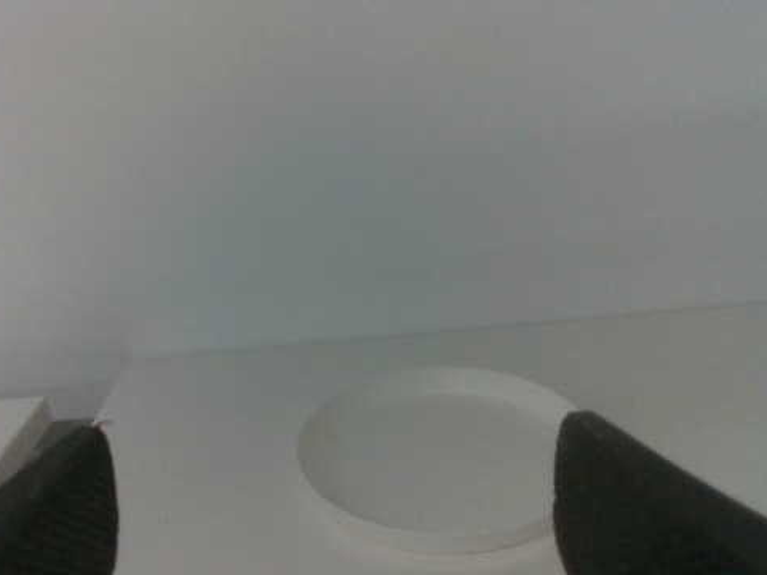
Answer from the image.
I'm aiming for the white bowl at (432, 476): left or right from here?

Going by the photo, right.

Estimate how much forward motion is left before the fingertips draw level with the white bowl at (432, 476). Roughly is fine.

28 centimetres ahead.

